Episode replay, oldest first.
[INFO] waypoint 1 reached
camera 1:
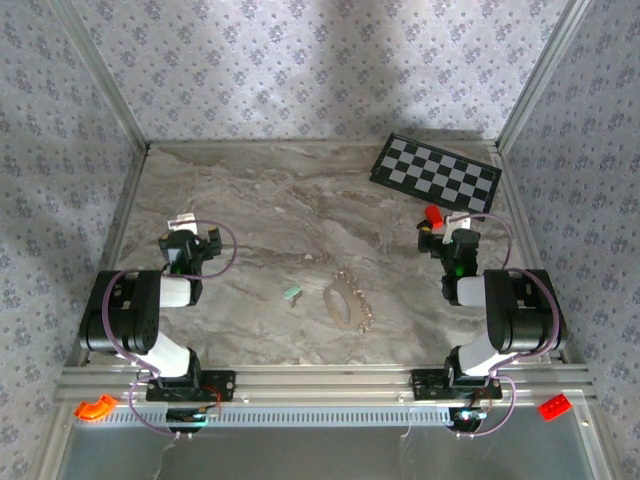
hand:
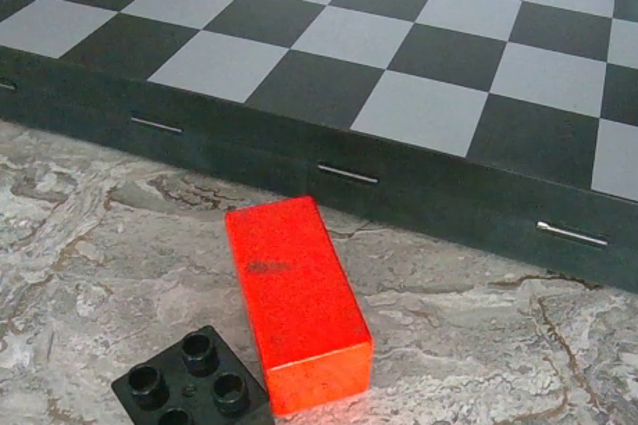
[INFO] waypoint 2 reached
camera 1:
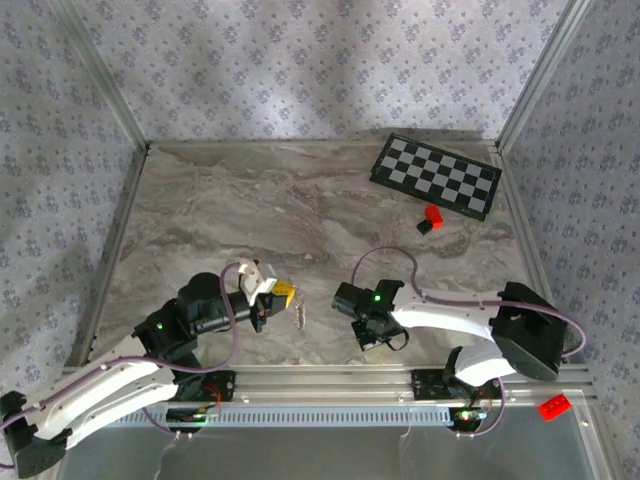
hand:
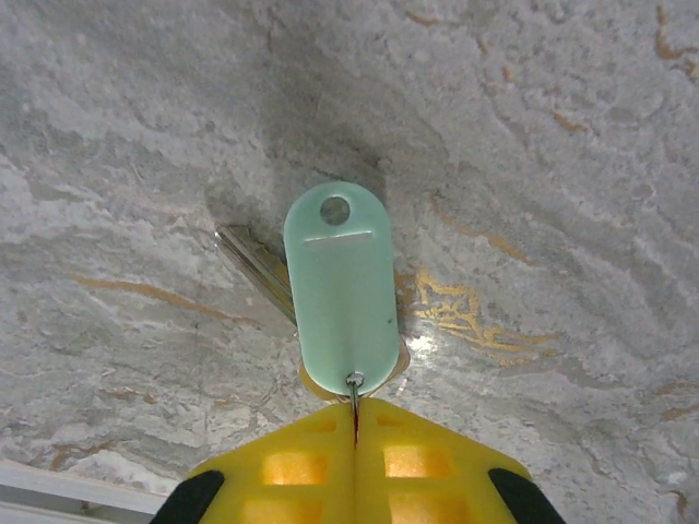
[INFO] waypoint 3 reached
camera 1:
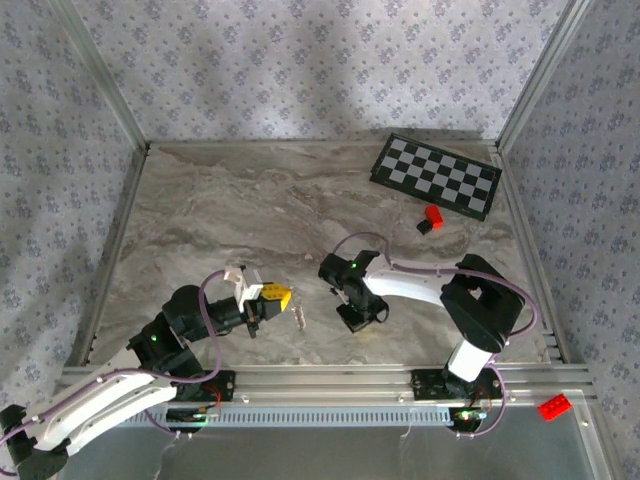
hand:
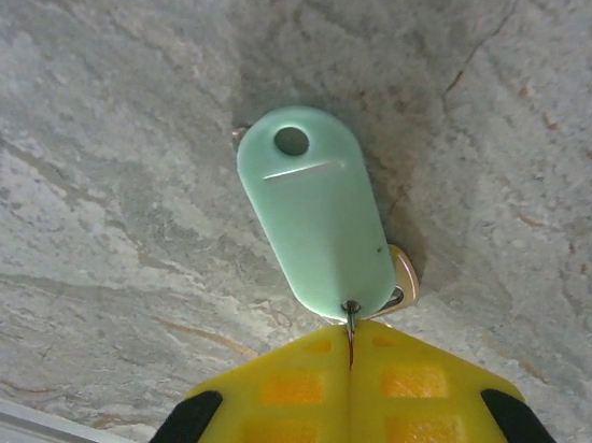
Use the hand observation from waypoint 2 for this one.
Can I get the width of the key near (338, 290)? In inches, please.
About 1 inch.

